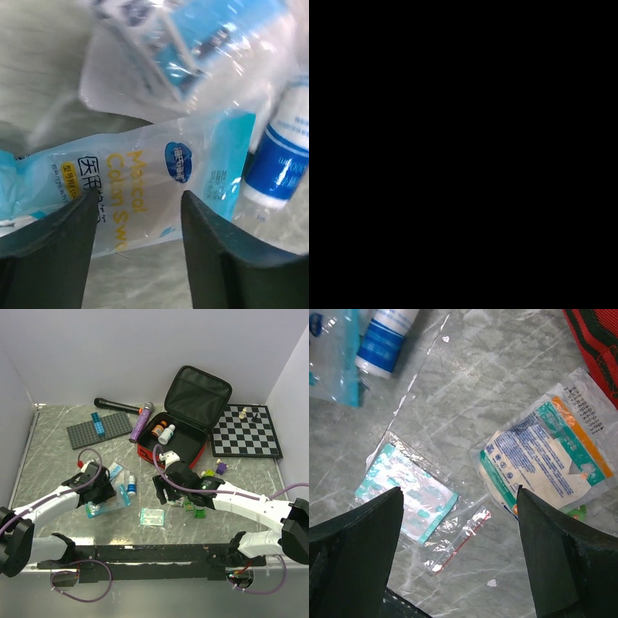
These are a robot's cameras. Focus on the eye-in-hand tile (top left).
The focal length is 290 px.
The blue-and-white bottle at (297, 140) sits 9.0 cm from the gripper's fingertips.
